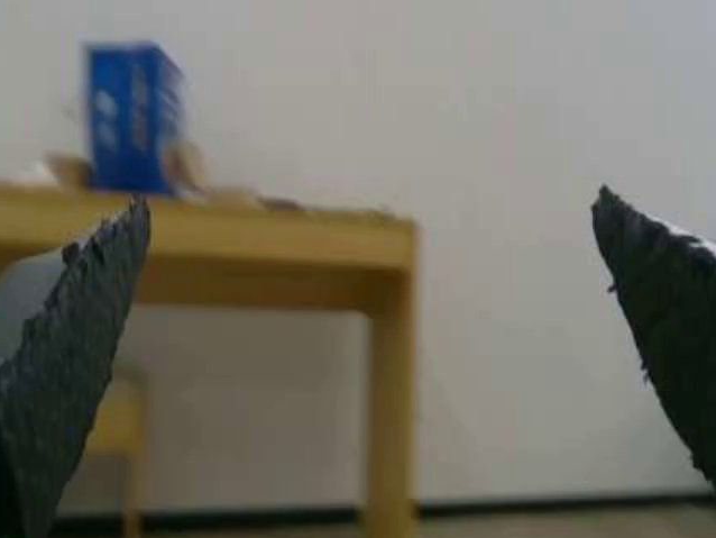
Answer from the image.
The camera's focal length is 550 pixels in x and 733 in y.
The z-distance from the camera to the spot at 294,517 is 191.9 centimeters.
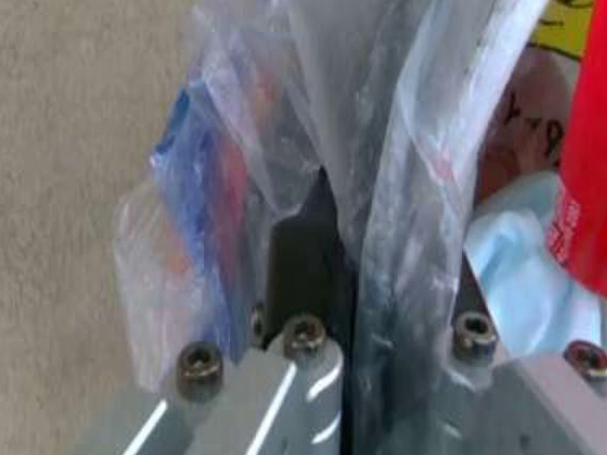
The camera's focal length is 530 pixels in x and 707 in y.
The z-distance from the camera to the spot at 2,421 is 40.3 centimeters.
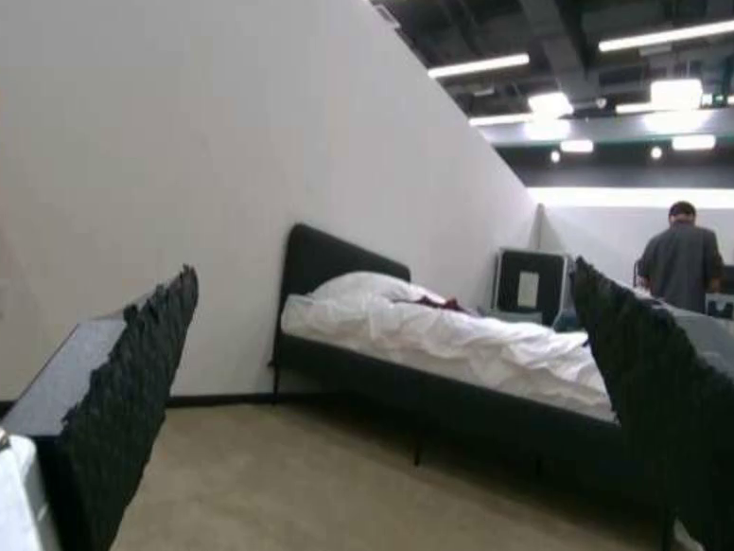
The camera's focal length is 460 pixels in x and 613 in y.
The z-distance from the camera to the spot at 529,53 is 685.9 centimeters.
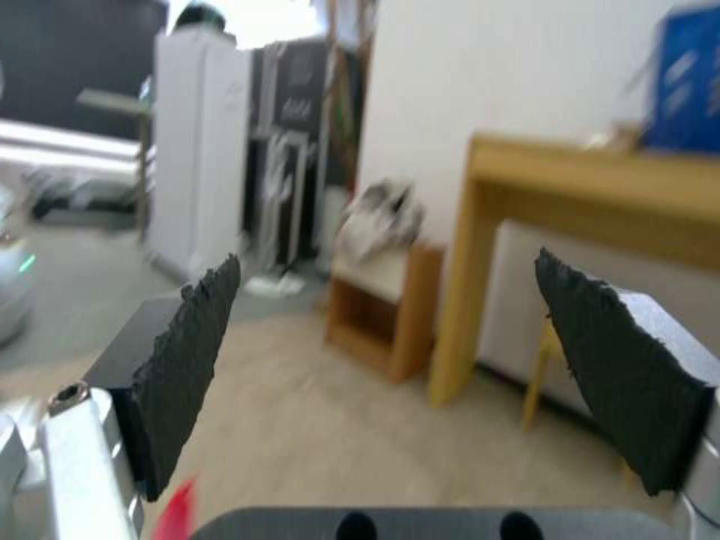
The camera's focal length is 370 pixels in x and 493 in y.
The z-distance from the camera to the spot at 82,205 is 283.8 centimeters.
